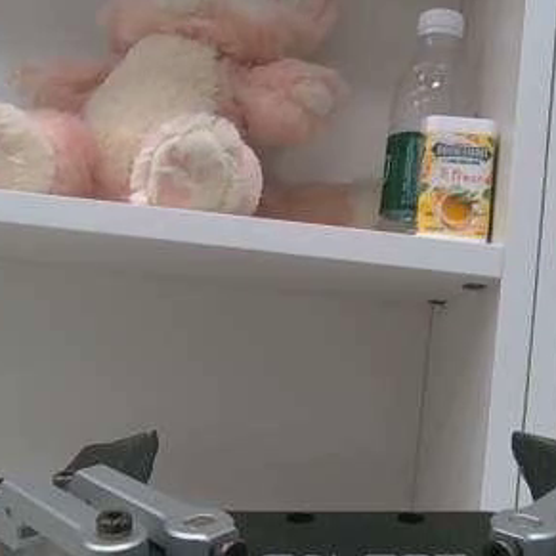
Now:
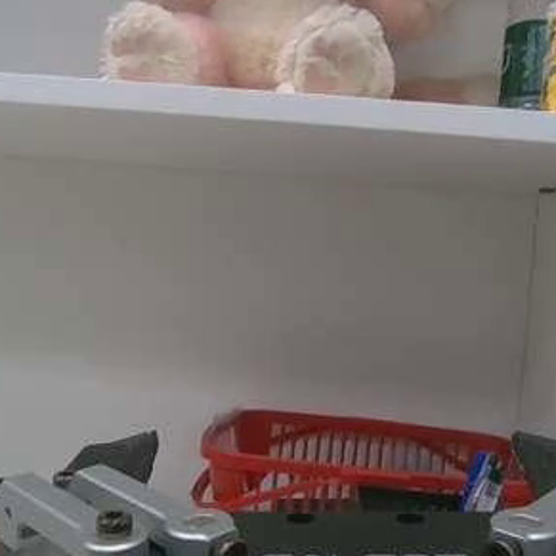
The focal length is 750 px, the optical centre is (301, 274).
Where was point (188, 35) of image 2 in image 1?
[42, 136]
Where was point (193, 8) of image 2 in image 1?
[64, 104]
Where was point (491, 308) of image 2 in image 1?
[382, 422]
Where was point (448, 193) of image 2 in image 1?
[339, 300]
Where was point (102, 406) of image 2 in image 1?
out of view
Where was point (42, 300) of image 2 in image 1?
out of view
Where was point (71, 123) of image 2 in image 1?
out of view
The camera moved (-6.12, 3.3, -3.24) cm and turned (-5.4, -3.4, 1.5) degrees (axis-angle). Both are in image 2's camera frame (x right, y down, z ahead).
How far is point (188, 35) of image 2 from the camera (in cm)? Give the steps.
In image 1: (42, 136)
Lens distortion: small
With the camera's turn undone = (42, 136) rotated by (5.4, 3.4, -1.5) degrees = (81, 71)
Parallax in x = 81 - 188 = -107 px
Pixels from centre = 81 - 301 = -220 px
Depth = (focal length * move right - pixels from centre * move ahead) / parallax = (750 * (-6.12) - (-220) * (-3.24)) / (-107) = (-4590 - 712.8) / (-107) = -5302.8 / (-107) = 49.6 cm
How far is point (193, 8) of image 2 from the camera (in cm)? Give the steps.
In image 1: (64, 104)
Lens distortion: small
With the camera's turn undone = (64, 104) rotated by (5.4, 3.4, -1.5) degrees = (101, 37)
Parallax in x = 101 - 193 = -92 px
Pixels from centre = 101 - 301 = -200 px
Depth = (focal length * move right - pixels from centre * move ahead) / parallax = (750 * (-6.12) - (-200) * (-3.24)) / (-92) = (-4590 - 648) / (-92) = -5238 / (-92) = 56.9 cm
